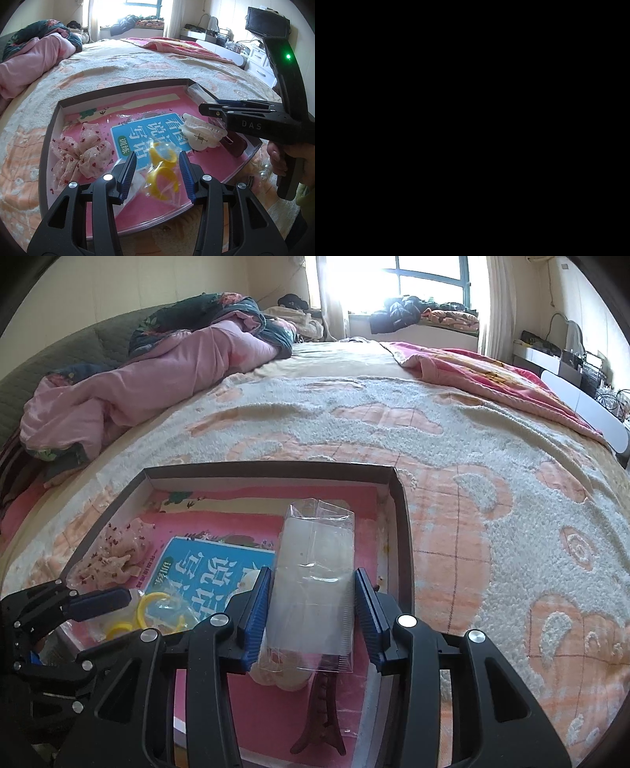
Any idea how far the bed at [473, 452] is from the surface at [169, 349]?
Roughly 0.823 m.
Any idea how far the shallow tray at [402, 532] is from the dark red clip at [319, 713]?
Roughly 0.126 m.
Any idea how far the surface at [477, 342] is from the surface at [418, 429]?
Roughly 2.553 m.
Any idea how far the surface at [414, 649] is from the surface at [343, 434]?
Roughly 0.301 m.
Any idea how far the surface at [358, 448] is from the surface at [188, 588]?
Roughly 0.246 m.
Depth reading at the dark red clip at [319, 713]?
Roughly 0.101 m.
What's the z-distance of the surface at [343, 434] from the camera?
Roughly 0.321 m.
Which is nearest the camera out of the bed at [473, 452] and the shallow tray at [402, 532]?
The shallow tray.
